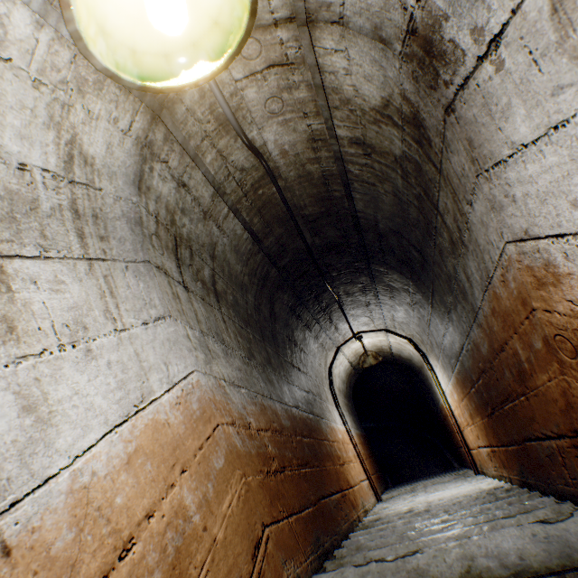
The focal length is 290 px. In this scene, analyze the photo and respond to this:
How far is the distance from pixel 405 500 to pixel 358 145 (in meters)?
4.62

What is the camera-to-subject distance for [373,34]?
1.32 m

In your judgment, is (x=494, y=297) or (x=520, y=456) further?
(x=520, y=456)

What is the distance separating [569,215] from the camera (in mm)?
940

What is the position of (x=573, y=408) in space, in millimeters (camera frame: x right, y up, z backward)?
(1356, -571, -1380)

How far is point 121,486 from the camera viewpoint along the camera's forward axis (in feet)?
3.22

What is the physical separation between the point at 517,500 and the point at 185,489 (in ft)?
8.79

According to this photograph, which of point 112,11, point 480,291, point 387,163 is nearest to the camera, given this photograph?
point 112,11

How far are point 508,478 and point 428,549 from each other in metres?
2.01

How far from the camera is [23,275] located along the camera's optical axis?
96cm

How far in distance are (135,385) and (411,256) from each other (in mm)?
2392

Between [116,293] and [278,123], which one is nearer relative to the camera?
[116,293]

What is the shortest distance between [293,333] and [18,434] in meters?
2.90

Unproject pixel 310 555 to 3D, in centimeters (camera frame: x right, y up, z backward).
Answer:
(15, -184, -199)

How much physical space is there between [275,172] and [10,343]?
1772mm

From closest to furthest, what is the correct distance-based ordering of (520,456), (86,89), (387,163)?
(86,89), (387,163), (520,456)

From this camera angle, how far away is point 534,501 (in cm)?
210

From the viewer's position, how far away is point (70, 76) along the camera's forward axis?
43.3 inches

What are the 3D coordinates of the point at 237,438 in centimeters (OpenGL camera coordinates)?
(-31, -91, -176)

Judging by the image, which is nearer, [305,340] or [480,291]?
[480,291]

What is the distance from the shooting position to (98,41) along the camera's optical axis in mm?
768

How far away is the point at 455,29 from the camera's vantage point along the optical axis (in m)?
1.01

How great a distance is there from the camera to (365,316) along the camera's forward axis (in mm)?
4398
